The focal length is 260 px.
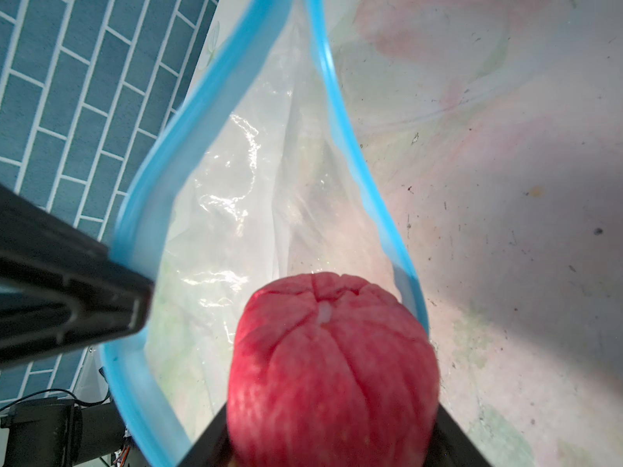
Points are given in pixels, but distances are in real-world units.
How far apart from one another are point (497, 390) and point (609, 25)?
0.635 ft

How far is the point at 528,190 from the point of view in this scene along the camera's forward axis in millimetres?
144

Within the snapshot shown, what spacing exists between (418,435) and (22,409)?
456mm

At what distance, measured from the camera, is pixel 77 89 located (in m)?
0.479

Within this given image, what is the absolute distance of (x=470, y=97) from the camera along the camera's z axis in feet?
0.578

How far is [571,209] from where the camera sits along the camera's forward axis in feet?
0.427

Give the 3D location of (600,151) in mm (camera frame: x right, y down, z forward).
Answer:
(148, -39, 127)

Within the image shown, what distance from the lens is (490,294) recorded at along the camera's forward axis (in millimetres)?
146

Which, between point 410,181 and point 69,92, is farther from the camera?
point 69,92

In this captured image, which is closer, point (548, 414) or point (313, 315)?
point (313, 315)

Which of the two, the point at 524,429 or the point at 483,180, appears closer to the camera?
the point at 524,429

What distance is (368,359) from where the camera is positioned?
0.204ft

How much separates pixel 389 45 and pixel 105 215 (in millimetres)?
601

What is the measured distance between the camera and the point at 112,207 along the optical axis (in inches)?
22.34

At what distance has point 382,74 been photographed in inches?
9.01

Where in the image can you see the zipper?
[351, 141]

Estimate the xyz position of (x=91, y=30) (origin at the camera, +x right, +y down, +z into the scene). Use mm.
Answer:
(-356, -309, 467)

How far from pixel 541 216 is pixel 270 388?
0.163 m
